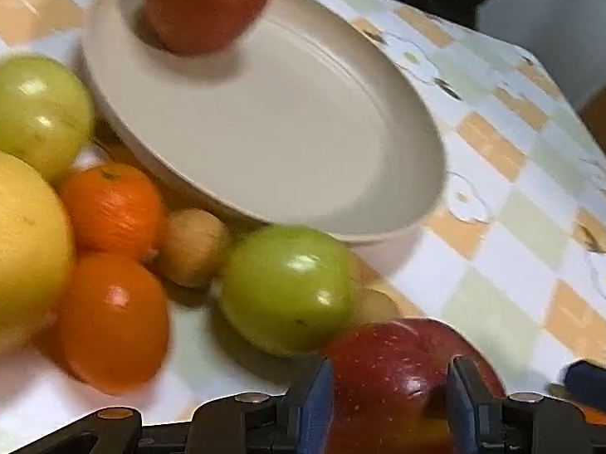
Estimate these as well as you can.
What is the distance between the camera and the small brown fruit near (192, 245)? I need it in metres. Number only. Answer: 0.200
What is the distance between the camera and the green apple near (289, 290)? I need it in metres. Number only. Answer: 0.195
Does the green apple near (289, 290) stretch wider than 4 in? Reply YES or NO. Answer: NO.
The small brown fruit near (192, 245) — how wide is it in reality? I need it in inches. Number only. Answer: 0.9
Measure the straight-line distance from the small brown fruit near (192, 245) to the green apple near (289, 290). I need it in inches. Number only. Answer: 1.5
